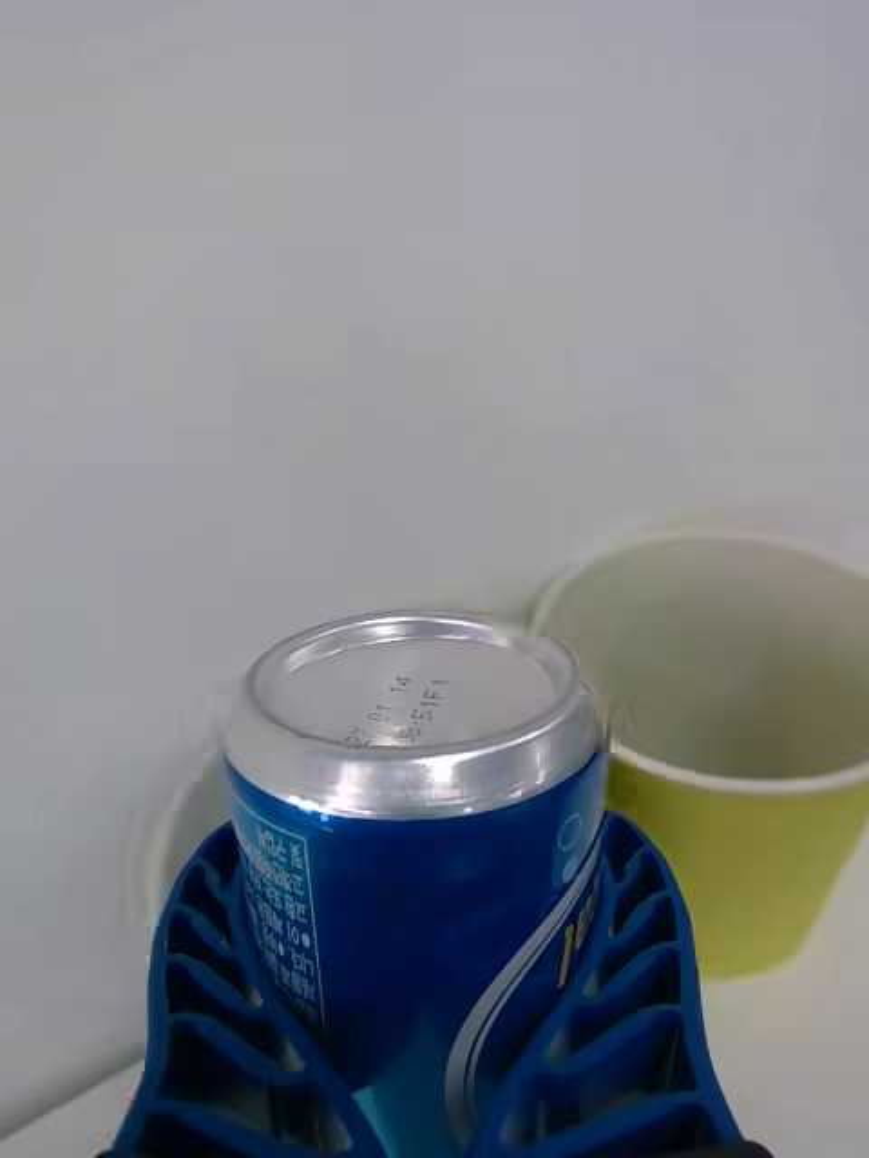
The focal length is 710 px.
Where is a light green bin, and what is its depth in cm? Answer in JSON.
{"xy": [743, 851], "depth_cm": 35.7}
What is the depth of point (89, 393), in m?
0.284
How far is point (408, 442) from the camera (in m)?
0.354
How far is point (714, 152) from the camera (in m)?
0.364
